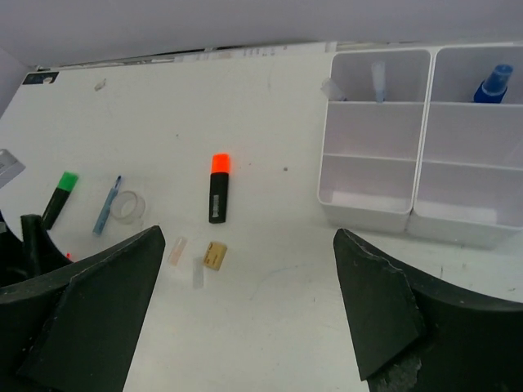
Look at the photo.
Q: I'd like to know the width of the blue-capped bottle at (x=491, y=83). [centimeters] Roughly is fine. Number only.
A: 2
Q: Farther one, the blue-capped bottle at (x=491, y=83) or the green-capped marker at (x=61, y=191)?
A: green-capped marker
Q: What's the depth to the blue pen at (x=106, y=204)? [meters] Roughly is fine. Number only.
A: 0.52
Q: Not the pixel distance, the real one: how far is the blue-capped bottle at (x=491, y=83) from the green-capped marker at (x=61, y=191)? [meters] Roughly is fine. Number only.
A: 0.62
